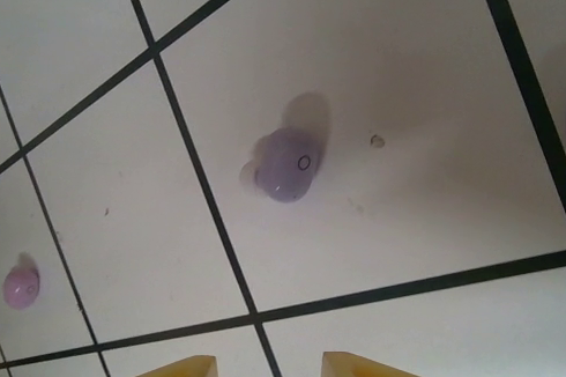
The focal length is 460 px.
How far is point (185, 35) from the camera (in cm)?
15.0
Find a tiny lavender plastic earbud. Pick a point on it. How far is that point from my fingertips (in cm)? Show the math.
Where the fingertips would meet: pixel (269, 376), depth ≈ 9.3 cm
Tiny lavender plastic earbud: pixel (287, 165), depth ≈ 12.5 cm
Ahead = object depth − fingertip depth = 12.5 − 9.3 = 3.2 cm
Right of the fingertips ≈ 0.5 cm
Down from the fingertips ≈ -4.6 cm
Total distance = √(ahead² + right² + down²) = √(3.2² + 0.5² + (-4.6)²) = 5.6 cm
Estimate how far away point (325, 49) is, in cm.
12.6
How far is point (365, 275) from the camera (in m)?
0.13
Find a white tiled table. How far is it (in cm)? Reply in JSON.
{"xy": [399, 227], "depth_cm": 12.5}
